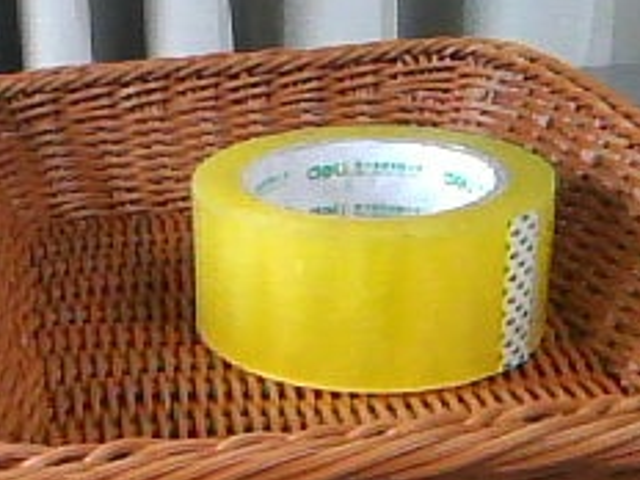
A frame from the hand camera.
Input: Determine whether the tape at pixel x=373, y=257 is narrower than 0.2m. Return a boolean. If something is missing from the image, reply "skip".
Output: true
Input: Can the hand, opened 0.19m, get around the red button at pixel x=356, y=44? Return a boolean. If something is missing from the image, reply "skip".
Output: skip
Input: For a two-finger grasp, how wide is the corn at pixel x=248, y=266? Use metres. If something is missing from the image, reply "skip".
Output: skip
